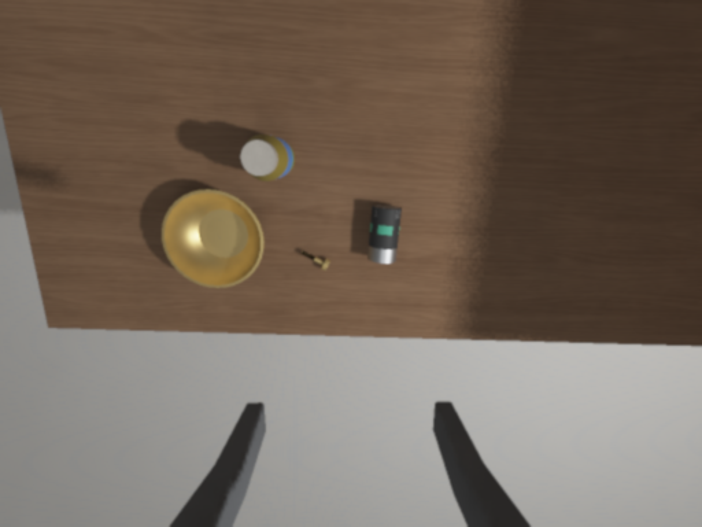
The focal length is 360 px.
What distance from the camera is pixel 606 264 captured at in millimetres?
440

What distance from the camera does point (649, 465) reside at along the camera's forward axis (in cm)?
147.2

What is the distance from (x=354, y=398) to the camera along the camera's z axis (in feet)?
4.41

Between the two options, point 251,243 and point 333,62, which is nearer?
point 333,62

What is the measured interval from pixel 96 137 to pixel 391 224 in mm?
330

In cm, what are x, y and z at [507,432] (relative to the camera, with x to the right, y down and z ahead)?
(61.6, 66.4, 140.7)

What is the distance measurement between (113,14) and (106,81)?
0.06 meters

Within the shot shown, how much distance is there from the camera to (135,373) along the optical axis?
1292mm

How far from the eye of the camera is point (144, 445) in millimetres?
1382

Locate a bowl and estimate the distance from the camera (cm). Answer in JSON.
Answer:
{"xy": [213, 238], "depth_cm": 41.5}

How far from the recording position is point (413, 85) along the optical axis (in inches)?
14.88

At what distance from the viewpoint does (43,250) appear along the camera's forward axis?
0.42 metres

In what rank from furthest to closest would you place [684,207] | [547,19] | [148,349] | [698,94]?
[148,349] → [684,207] → [698,94] → [547,19]

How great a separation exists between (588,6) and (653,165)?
186 mm

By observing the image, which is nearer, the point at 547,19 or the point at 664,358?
the point at 547,19

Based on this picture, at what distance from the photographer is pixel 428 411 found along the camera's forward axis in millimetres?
1369

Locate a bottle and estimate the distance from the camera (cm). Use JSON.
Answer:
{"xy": [268, 157], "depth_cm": 31.2}

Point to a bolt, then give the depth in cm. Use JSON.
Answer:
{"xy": [317, 260], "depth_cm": 41.9}

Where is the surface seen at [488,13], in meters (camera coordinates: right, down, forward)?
(0.139, -0.252, 0.361)

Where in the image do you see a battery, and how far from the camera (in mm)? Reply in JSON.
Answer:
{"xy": [384, 233], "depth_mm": 389}

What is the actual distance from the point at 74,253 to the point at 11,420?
1441 millimetres
